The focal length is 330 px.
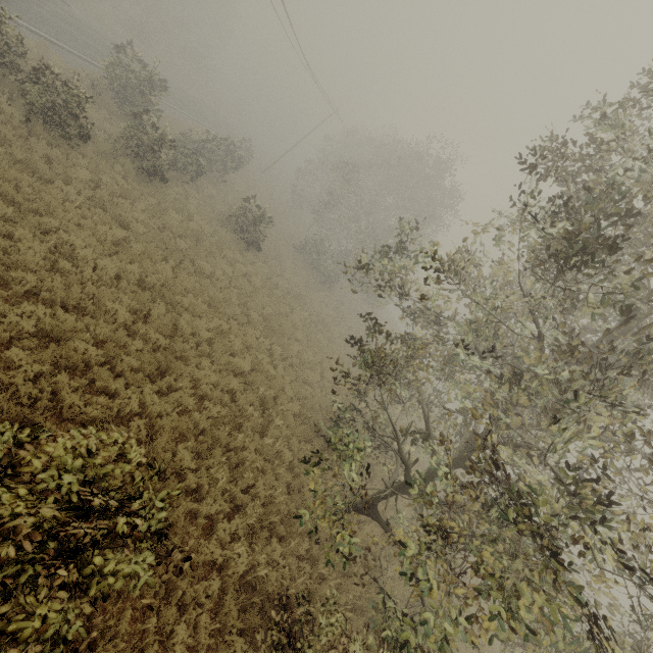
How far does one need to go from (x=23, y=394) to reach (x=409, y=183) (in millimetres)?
27485

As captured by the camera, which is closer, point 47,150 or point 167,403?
point 167,403

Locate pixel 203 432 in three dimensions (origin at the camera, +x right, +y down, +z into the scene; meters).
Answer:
(-3.41, 2.93, 9.05)

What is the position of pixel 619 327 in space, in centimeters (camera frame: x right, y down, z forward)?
(414, 1, 461)

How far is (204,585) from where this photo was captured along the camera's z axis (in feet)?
21.2

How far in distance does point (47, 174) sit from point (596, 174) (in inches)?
573

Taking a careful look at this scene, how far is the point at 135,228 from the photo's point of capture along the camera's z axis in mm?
12461

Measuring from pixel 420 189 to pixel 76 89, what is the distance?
2267cm

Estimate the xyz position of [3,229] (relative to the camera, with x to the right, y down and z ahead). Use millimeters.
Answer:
(-8052, -2429, 8141)

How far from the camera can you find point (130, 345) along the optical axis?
9.16m

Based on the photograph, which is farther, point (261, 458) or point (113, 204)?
point (113, 204)

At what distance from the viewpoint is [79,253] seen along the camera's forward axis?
31.5 feet

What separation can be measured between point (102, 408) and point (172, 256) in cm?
775

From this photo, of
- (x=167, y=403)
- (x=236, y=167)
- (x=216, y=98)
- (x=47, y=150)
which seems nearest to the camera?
(x=167, y=403)

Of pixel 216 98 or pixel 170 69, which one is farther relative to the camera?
pixel 216 98

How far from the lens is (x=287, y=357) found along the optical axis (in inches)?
622

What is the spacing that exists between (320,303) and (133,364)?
56.2 feet

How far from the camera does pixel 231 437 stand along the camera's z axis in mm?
9867

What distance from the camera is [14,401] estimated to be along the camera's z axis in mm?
5910

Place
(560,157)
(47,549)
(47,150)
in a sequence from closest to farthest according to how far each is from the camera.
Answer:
1. (47,549)
2. (560,157)
3. (47,150)

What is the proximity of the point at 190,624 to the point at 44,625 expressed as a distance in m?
3.59
